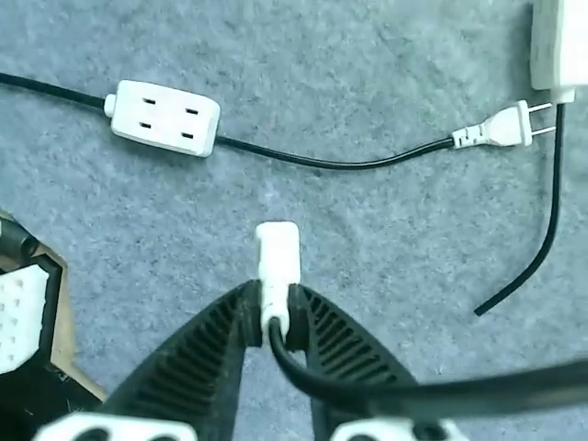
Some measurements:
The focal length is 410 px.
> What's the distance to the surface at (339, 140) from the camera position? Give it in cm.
22.7cm
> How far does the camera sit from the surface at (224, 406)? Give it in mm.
86mm
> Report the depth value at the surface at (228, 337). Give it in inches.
4.0in
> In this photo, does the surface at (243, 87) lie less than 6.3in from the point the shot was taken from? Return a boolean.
false
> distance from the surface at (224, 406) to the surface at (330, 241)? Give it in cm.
15.5cm
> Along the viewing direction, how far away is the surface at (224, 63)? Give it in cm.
22.1cm
